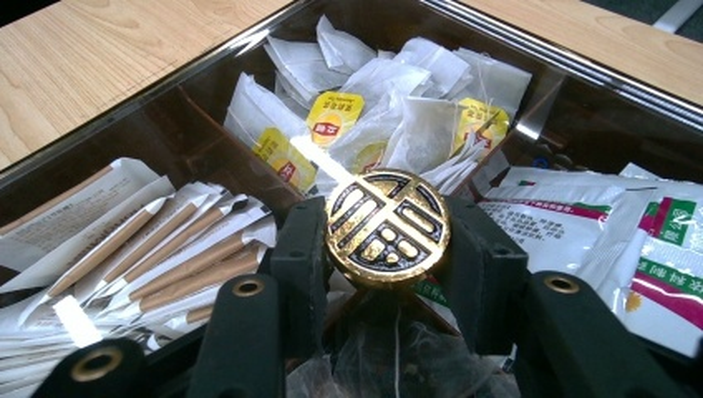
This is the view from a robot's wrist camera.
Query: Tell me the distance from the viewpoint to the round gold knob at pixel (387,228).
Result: 0.088 meters
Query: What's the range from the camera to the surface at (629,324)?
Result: 0.116 meters
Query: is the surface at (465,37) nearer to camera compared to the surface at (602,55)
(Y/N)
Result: Y
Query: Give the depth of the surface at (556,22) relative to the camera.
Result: 0.268 meters
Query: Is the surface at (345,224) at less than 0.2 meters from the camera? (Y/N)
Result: Y
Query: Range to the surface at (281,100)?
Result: 0.178 meters
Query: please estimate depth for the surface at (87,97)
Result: 0.248 meters
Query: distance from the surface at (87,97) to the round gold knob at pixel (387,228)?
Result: 0.262 meters
